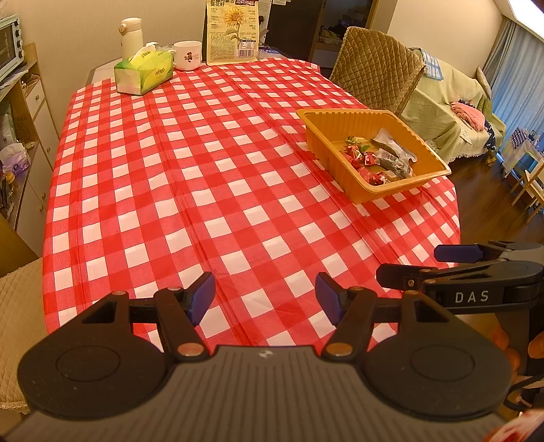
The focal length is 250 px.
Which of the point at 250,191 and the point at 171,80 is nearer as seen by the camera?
the point at 250,191

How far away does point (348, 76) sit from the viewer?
1.067m

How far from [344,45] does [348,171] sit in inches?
41.45

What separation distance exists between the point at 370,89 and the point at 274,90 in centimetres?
66.3

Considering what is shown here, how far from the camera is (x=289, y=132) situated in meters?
0.489

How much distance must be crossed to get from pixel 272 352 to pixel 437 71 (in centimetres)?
271.6

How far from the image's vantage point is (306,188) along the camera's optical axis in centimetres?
39.6

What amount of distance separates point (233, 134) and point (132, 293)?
335 mm

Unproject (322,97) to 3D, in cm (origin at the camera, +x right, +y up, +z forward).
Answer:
(15.8, 32.6, 63.8)

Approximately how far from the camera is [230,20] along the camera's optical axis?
64.4 cm

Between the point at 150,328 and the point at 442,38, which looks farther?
the point at 442,38

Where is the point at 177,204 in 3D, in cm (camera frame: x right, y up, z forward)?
(-12.1, 1.5, 33.6)

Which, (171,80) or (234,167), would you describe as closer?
(234,167)

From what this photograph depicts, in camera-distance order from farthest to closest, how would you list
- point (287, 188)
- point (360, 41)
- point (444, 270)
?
1. point (360, 41)
2. point (287, 188)
3. point (444, 270)

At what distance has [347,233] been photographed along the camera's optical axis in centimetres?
35.1

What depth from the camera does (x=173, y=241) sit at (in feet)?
0.990

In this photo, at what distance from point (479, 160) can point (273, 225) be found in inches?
147.59

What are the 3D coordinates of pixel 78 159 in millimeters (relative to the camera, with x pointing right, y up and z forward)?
(-343, 101, 365)

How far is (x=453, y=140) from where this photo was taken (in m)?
1.554

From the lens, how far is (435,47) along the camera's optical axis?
1834 millimetres

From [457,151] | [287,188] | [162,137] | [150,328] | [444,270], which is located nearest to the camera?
[444,270]

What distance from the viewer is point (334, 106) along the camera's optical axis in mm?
607

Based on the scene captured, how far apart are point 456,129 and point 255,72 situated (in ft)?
5.680
